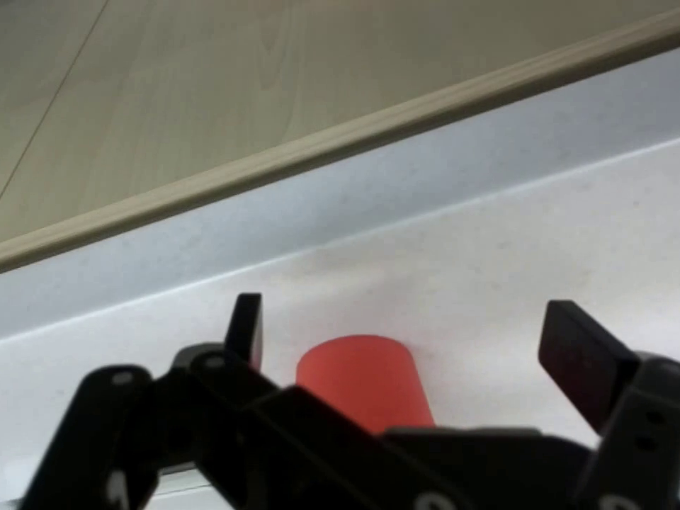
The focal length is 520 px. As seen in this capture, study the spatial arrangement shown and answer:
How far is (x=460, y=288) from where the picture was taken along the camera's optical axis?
23.0 centimetres

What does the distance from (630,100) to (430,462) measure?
0.14 metres

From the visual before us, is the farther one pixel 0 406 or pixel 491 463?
pixel 0 406

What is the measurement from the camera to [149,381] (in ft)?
0.35

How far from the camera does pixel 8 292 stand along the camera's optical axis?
0.21 meters

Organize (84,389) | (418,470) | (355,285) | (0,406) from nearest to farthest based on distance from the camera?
(418,470)
(84,389)
(355,285)
(0,406)

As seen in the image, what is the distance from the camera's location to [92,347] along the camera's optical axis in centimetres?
23.6

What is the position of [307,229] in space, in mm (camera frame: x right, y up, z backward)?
(-13, 10, -198)

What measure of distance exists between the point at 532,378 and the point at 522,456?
0.694ft

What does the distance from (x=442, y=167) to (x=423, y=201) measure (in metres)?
0.01

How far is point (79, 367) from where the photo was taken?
0.25 meters

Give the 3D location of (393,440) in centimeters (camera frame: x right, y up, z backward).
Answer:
(1.0, -3.4, -9.5)

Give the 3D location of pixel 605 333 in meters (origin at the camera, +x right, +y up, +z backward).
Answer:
(0.068, -0.020, -0.138)

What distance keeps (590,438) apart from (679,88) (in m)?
0.26

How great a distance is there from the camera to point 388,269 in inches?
8.55

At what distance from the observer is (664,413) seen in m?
0.10

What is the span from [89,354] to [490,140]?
19.9cm

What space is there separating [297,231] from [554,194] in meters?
0.10

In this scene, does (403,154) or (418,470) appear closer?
(418,470)

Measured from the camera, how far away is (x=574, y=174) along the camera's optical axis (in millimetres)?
191

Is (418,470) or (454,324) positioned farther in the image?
(454,324)

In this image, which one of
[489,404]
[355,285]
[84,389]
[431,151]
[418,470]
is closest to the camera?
[418,470]

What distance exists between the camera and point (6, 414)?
0.887 feet
